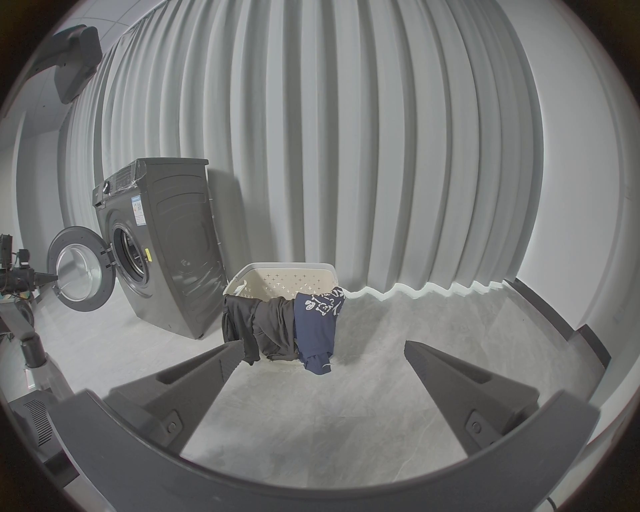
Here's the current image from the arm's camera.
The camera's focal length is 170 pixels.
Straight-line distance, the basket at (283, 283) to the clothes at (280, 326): twenty-nine centimetres.
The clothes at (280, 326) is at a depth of forty-eight centimetres.
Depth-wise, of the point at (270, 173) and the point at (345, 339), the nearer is the point at (345, 339).
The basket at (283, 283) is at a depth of seventy-five centimetres.
